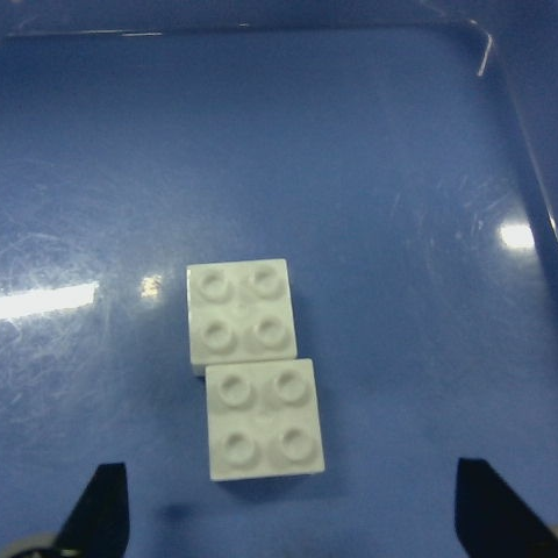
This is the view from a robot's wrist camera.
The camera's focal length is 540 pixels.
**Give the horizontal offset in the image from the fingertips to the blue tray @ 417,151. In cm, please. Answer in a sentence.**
Measured sideways from the fingers, the position of the blue tray @ 417,151 is 5.4 cm to the right.

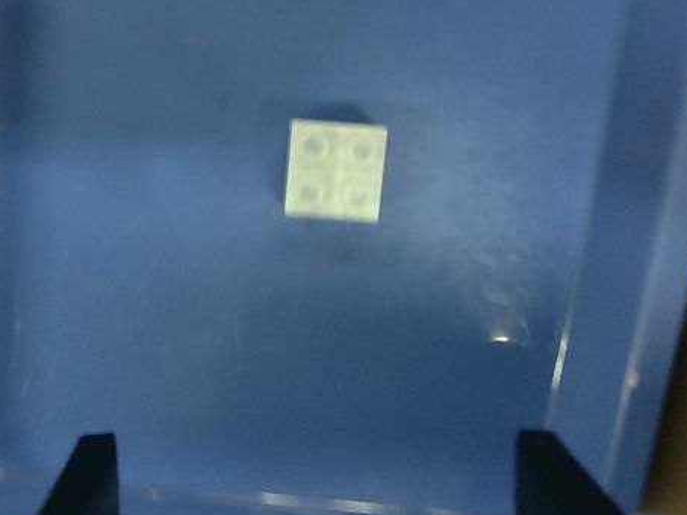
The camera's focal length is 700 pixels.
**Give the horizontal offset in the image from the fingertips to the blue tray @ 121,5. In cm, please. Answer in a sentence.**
Measured sideways from the fingers, the position of the blue tray @ 121,5 is 6.0 cm to the left.

